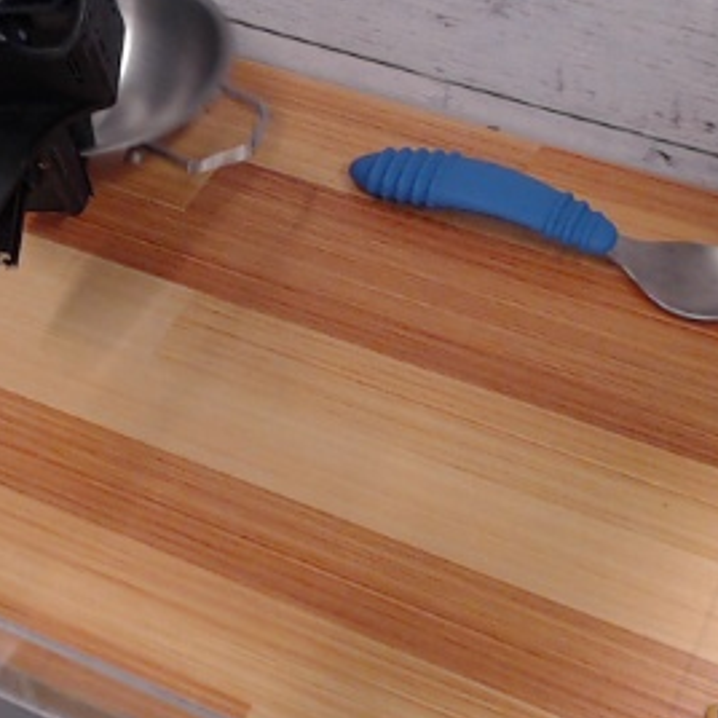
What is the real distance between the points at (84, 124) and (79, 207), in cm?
2.8
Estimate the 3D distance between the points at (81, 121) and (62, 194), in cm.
3.4
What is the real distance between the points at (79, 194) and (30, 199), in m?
0.017
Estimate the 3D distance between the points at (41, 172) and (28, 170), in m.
0.004
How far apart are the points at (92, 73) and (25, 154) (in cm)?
2.8
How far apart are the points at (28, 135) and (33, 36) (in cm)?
3.3
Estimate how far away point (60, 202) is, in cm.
48.1
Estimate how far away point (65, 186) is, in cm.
47.2
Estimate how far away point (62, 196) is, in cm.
47.6
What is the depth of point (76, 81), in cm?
43.4
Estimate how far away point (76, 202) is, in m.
0.486
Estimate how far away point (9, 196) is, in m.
0.454
